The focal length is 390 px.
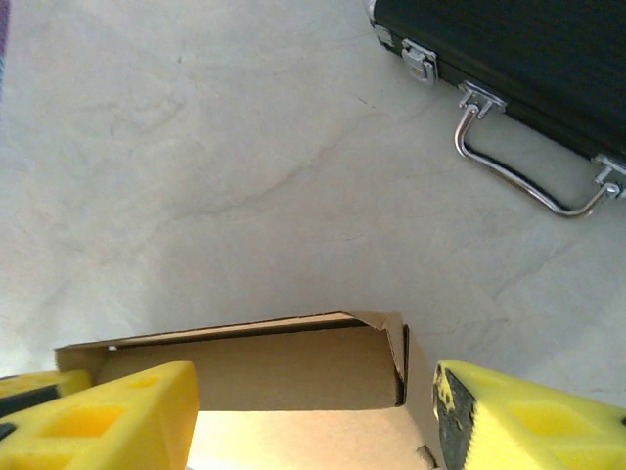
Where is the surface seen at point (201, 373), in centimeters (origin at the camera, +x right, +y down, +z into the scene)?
(-5.7, 7.4, 20.7)

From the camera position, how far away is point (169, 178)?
393mm

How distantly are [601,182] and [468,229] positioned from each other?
0.272ft

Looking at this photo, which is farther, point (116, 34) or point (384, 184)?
point (116, 34)

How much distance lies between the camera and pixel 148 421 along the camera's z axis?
0.223ft

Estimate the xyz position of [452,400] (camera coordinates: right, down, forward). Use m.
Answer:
(0.031, 0.035, 0.082)

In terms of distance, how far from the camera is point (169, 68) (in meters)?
0.406

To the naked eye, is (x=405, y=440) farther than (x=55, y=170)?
No

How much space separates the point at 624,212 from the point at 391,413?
0.205 metres

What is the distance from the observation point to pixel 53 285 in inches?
17.73

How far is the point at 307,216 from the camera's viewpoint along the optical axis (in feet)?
1.082

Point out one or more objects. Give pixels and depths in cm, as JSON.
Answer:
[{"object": "handle", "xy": [514, 179], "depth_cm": 26.0}]

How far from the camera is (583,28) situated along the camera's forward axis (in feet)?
0.673

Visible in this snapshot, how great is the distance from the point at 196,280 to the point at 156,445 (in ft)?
1.014

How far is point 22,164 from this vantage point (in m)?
0.492

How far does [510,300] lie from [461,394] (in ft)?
0.714

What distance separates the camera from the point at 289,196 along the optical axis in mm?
338
